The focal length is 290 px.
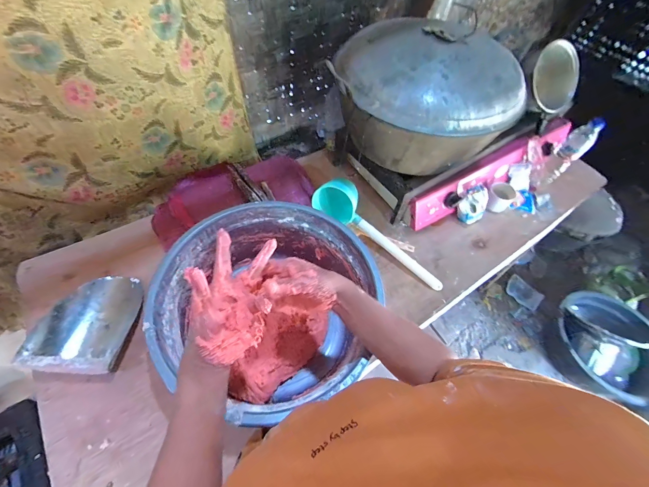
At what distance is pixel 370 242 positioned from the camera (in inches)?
31.58

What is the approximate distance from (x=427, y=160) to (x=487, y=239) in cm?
34.7

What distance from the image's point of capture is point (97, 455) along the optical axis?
508 mm

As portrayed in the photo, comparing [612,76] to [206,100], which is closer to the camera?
[206,100]

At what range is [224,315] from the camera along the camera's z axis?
35.0 cm

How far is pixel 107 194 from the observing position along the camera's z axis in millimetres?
752

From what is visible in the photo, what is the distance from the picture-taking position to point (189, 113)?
735mm

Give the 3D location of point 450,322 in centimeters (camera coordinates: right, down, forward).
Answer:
(72.4, 45.4, 165.3)

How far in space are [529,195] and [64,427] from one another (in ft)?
4.254

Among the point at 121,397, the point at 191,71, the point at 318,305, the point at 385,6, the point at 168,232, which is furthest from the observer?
the point at 385,6

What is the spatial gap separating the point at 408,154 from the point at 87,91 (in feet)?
2.262

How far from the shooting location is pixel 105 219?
0.827 meters

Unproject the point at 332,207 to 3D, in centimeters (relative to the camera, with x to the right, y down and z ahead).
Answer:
(2.4, -10.2, 81.2)

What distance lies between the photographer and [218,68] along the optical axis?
29.19 inches

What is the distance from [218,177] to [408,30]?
0.670m

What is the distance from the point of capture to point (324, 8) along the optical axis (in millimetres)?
872

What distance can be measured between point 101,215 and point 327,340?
722mm

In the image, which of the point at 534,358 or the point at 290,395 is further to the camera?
the point at 534,358

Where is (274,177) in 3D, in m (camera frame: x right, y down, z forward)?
(-0.157, -0.207, 0.901)

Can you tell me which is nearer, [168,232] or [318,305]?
[318,305]

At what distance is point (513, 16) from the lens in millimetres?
1454

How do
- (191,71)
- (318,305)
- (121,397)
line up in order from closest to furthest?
(318,305), (121,397), (191,71)

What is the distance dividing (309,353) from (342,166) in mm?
605
